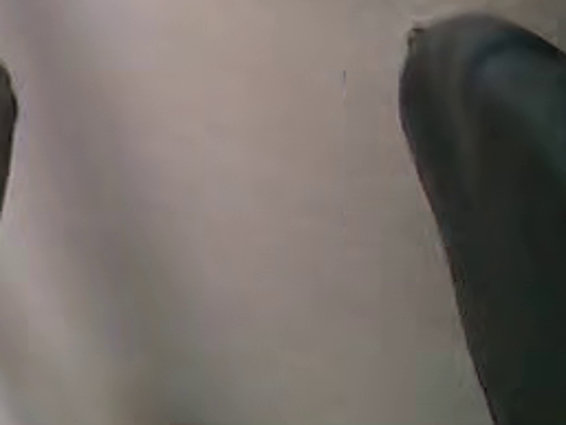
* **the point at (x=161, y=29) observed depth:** 14.2 cm
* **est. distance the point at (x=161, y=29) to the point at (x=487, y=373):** 8.3 cm
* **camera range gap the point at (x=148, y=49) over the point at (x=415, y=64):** 3.9 cm
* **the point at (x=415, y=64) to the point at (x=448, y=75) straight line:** 1.6 cm
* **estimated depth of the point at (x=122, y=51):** 14.1 cm
